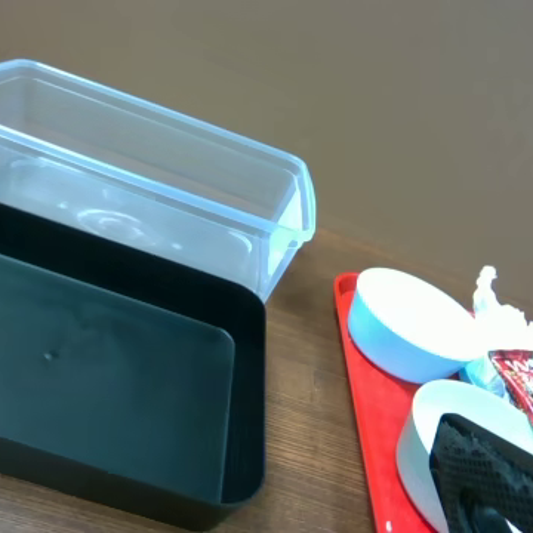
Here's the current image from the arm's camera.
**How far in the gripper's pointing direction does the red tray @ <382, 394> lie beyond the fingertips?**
Estimated 9 in.

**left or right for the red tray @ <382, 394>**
Easy: right.

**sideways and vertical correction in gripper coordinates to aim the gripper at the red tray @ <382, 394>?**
Move the gripper 6 in to the right and 8 in down.

